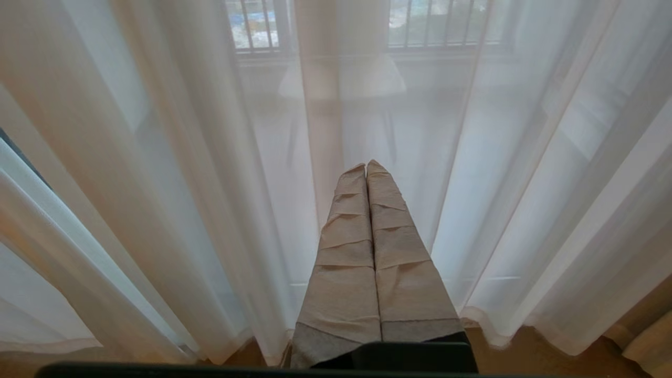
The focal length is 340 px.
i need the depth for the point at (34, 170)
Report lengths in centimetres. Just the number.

56.2

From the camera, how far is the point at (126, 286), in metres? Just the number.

0.747

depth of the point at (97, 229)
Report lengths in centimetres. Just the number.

66.1

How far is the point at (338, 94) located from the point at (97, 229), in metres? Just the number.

0.539

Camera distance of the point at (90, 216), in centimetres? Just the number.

63.7

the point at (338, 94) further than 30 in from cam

No.

